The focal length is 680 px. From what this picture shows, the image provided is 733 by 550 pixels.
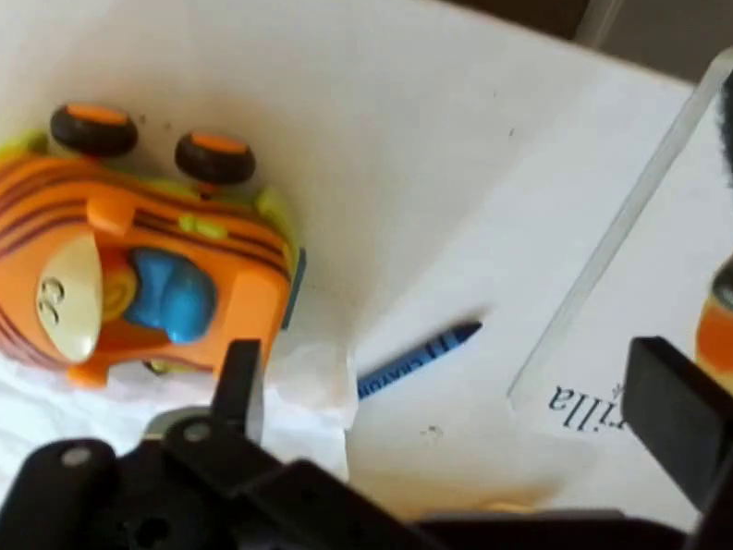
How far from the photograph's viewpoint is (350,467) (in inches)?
13.02

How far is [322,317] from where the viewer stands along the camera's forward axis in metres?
0.29

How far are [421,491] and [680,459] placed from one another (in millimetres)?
218

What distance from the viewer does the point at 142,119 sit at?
0.800ft

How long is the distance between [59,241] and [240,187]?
0.08 meters

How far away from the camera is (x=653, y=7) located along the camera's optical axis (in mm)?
1121

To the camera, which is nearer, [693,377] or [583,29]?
[693,377]

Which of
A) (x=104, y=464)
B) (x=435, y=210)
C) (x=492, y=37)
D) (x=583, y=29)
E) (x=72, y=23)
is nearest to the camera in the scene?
(x=104, y=464)

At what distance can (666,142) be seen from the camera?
276mm

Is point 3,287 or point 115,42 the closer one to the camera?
point 3,287

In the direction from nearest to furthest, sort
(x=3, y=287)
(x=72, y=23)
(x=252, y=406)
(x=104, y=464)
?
(x=104, y=464)
(x=252, y=406)
(x=3, y=287)
(x=72, y=23)

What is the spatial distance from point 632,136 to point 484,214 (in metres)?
0.07

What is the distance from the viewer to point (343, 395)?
0.982 ft

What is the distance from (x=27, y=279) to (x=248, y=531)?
144 millimetres

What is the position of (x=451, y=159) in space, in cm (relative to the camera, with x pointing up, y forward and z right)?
(4.5, 26.9, 3.3)

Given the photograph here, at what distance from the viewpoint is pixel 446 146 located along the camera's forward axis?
0.27m

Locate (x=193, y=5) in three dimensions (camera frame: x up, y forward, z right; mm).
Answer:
(93, 231, -60)

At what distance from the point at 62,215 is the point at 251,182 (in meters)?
0.08

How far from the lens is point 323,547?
82 millimetres

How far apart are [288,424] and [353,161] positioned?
0.404 ft

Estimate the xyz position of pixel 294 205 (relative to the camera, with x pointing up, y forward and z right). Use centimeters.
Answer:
(2.7, 26.7, -2.9)

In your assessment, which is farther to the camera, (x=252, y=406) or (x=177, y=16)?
(x=177, y=16)

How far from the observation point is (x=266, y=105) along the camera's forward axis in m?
0.25
